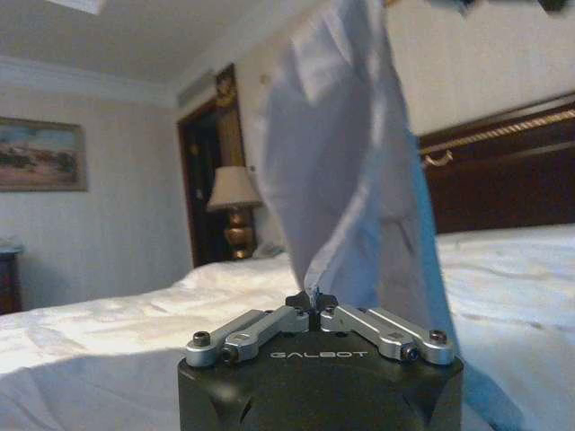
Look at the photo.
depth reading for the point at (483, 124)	1.6 m.
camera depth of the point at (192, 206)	3.8 m.
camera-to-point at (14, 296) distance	2.5 m.
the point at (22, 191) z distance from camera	2.9 m.
